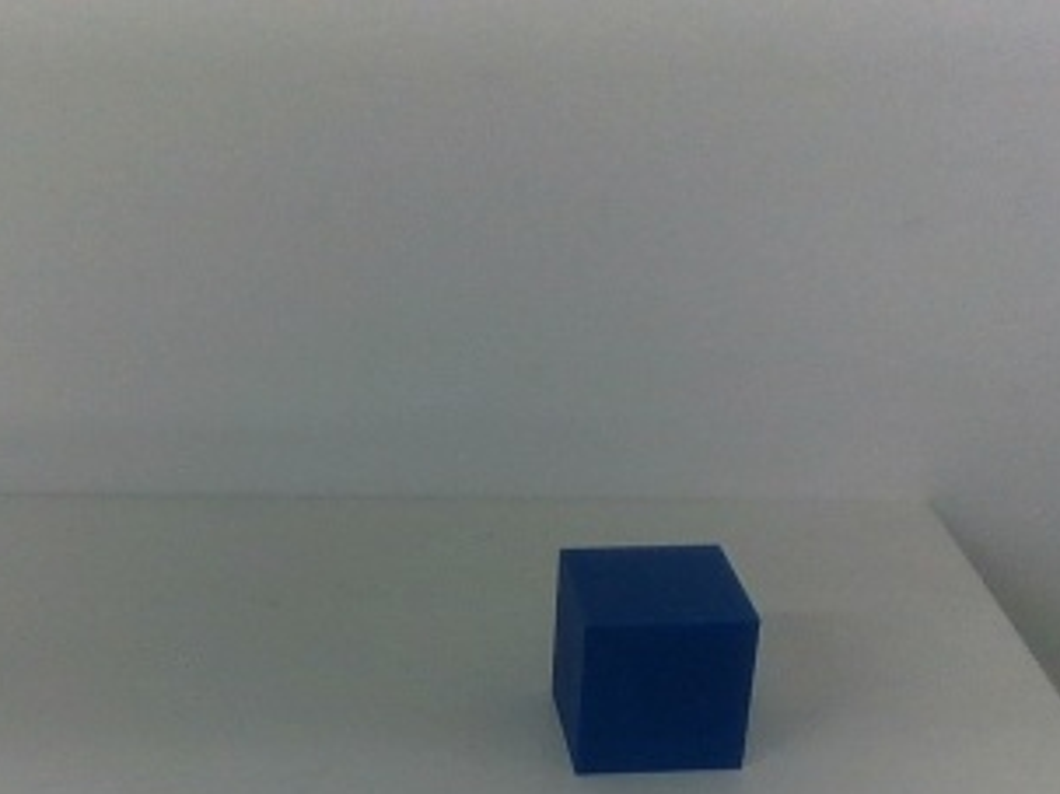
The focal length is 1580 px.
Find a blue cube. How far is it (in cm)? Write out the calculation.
Position in the image: (652, 655)
Endpoints: (655, 547), (655, 771)
Size in pixels = 771 − 547 = 224 px
Physical size ≈ 6.8 cm
Distance from the camera = focal length × physical size ÷ size in pixels = 1580 × 6.8 ÷ 224 = 48.0 cm
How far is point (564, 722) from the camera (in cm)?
48.7
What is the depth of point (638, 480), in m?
0.66
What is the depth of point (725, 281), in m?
0.62
